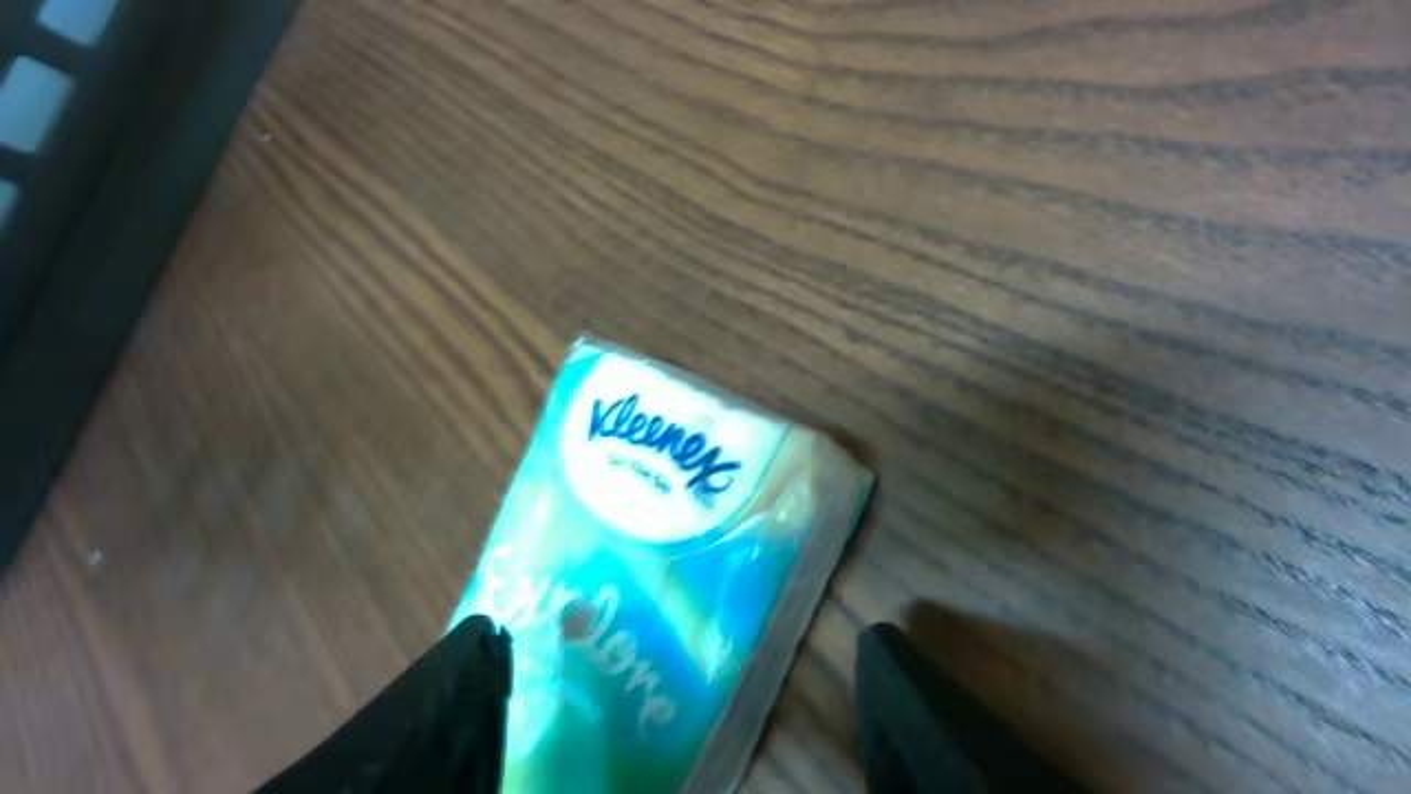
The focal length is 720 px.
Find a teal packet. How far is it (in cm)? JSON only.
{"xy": [684, 506], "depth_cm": 10.6}
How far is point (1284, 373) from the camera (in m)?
0.098
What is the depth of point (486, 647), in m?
0.083
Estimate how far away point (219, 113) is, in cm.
25.4
